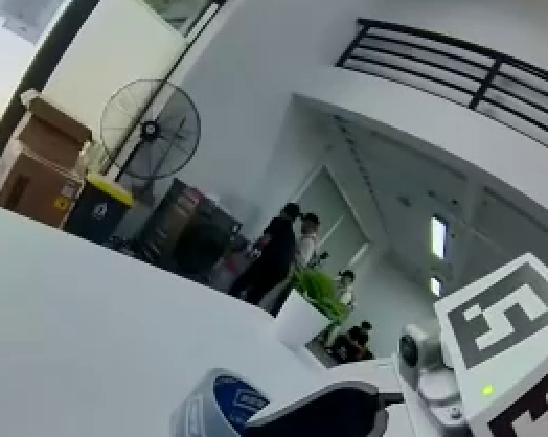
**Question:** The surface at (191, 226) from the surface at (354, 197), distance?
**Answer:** 356 cm

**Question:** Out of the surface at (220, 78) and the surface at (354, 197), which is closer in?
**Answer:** The surface at (220, 78)

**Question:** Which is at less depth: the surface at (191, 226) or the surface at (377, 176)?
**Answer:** The surface at (191, 226)

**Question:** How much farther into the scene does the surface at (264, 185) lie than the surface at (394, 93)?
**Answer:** 90 cm

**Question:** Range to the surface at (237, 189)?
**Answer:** 364 cm

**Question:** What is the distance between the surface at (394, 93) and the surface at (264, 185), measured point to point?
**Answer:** 170 cm

